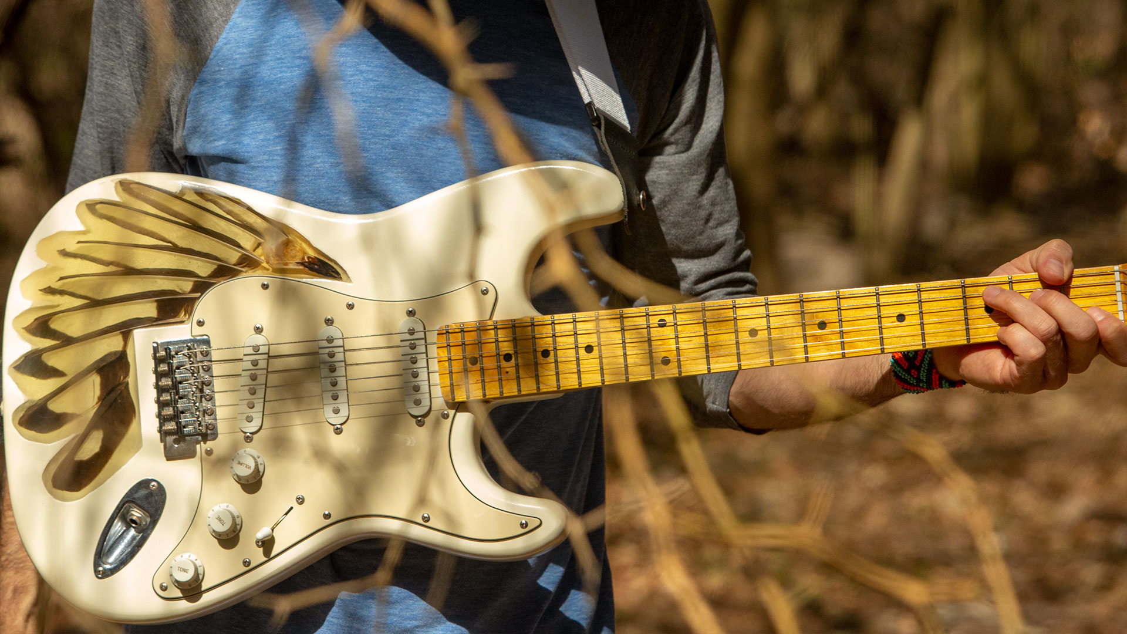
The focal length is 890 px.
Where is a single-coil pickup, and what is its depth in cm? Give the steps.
Location: (415, 367)
Opposite edges: (410, 317), (419, 415)
Size in pixels = √((419 - 410)² + (415 - 317)²) = 98 px
Actual size ≈ 6.8 cm
Depth = focal length × actual size / size in pixels = 890 × 6.8 / 98 = 61.8 cm
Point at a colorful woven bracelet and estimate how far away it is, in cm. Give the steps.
Location: (918, 373)
Opposite edges: (890, 361), (961, 386)
Size in pixels = √((961 - 890)² + (386 - 361)²) = 75 px
Actual size ≈ 5.6 cm
Depth = focal length × actual size / size in pixels = 890 × 5.6 / 75 = 66.5 cm
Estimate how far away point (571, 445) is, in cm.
69.2
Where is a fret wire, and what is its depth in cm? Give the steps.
Location: (556, 352)
Opposite edges: (552, 315), (558, 388)
Size in pixels = √((558 - 552)² + (388 - 315)²) = 73 px
Actual size ≈ 5.1 cm
Depth = focal length × actual size / size in pixels = 890 × 5.1 / 73 = 62.2 cm
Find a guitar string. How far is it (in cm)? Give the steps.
Location: (753, 302)
Opposite edges: (205, 348), (1125, 281)
Size in pixels = √((1125 - 205)² + (348 - 281)²) = 922 px
Actual size ≈ 65.0 cm
Depth = focal length × actual size / size in pixels = 890 × 65.0 / 922 = 62.7 cm
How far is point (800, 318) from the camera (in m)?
0.634
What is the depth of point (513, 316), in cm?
62.4
